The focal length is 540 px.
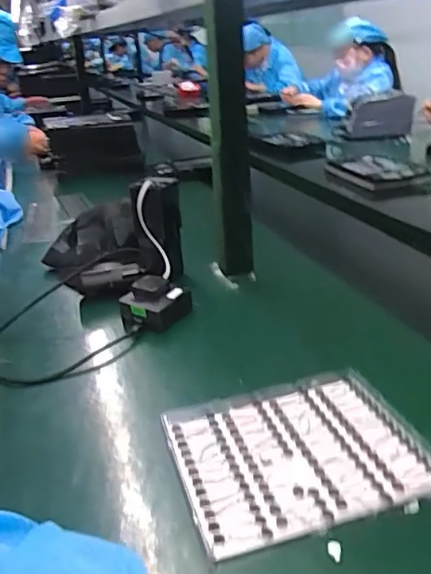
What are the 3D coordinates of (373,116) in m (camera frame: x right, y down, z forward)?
(0.478, -0.522, 1.653)

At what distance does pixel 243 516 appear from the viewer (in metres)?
0.440

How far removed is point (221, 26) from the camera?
73.2 centimetres

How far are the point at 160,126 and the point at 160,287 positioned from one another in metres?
1.830

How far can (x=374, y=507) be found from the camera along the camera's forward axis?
444mm

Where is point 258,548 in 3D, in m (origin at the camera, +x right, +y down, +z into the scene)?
(0.030, 0.191, 0.416)

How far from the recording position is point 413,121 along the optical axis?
1632mm

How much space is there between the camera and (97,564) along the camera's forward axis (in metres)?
0.340

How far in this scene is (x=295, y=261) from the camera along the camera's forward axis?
866 millimetres

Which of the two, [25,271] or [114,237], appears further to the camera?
[25,271]

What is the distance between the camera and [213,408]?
1.803 feet

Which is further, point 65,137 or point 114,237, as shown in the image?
point 65,137

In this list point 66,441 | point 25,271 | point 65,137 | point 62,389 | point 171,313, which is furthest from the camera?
point 65,137

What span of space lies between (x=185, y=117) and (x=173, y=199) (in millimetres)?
1764

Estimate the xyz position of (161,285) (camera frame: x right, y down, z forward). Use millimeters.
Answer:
(-74, -4, 733)

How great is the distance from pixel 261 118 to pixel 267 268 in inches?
61.61

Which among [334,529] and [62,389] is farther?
[62,389]

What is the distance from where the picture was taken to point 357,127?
165.2cm

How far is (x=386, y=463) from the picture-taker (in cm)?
47.5

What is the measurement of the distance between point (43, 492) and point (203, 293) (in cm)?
39.7

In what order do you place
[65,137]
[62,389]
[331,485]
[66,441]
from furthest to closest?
[65,137], [62,389], [66,441], [331,485]

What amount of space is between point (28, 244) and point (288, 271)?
0.517 m

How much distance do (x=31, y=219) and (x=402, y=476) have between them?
0.979 meters
